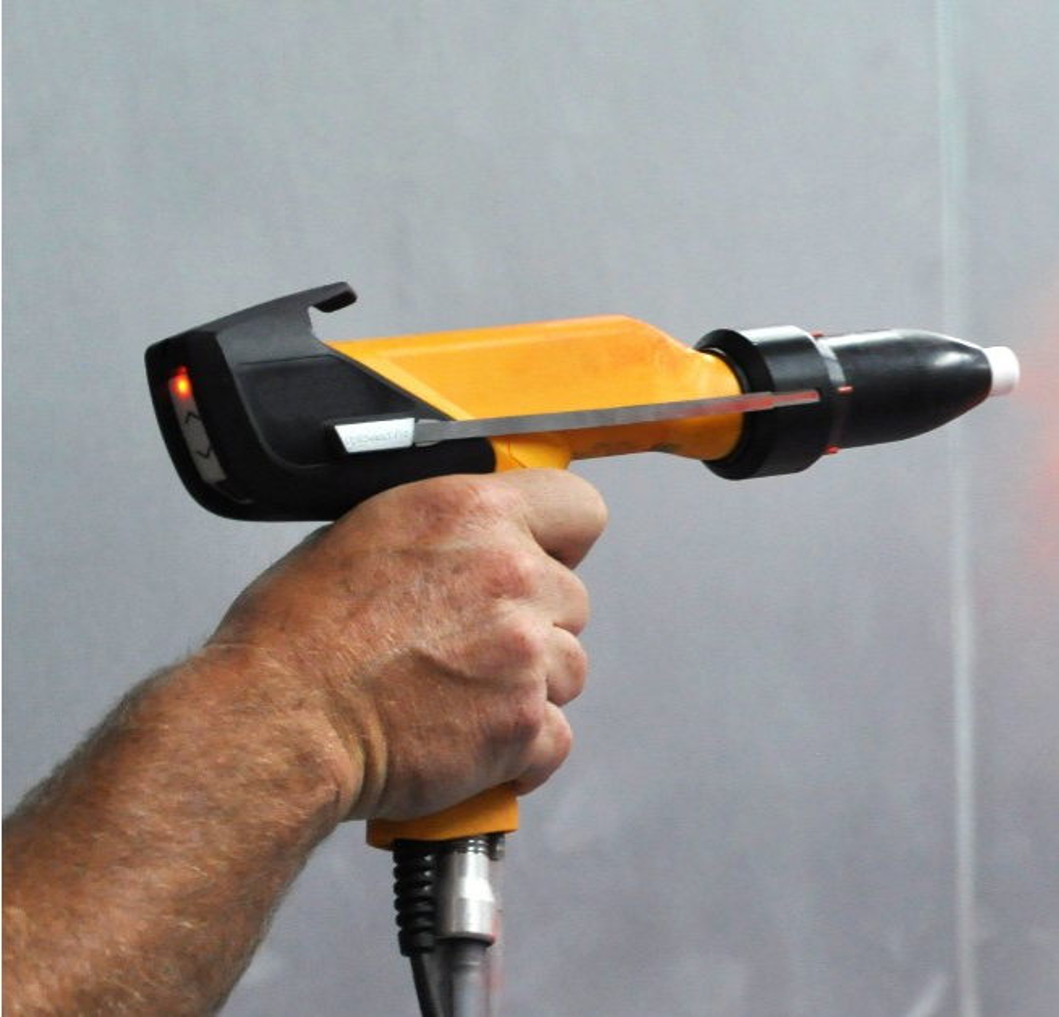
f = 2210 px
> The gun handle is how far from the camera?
0.704 meters
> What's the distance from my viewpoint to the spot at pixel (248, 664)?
0.665 meters
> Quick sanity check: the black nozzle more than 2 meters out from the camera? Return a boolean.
false
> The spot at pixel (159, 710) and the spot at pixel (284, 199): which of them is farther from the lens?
the spot at pixel (284, 199)
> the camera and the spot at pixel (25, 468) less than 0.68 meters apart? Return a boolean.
false
